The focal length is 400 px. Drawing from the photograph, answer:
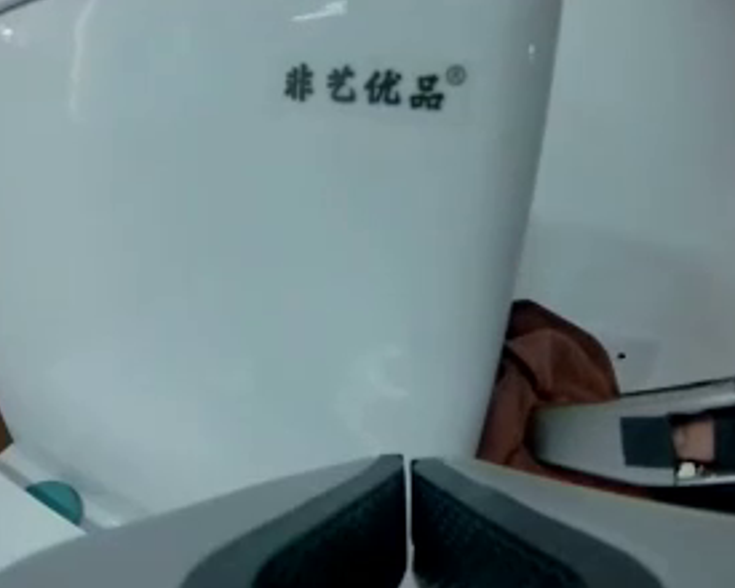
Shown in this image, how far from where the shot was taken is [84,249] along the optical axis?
0.506 ft

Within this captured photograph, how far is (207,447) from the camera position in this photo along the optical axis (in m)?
0.181

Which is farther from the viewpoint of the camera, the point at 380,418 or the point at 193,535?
the point at 380,418

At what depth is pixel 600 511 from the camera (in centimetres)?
6.8

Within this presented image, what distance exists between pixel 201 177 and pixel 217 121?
1.9 centimetres

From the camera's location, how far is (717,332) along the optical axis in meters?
0.293

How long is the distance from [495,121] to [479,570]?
0.352ft

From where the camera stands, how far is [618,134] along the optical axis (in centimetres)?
26.0

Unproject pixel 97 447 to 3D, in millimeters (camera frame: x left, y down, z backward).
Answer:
(163, 93, -217)

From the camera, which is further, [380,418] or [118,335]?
[118,335]

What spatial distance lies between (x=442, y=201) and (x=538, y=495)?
0.078 metres

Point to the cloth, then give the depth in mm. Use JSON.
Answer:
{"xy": [551, 378], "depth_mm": 186}

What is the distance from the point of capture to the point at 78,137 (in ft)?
0.435

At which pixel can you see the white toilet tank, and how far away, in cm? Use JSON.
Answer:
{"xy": [255, 180], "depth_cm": 11.9}

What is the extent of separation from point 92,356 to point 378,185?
0.550ft

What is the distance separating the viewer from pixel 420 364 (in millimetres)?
132

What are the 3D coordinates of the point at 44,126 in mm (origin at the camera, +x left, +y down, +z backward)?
(134, -66, -136)

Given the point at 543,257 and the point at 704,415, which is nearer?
the point at 704,415

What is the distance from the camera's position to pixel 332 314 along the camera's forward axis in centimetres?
13.2
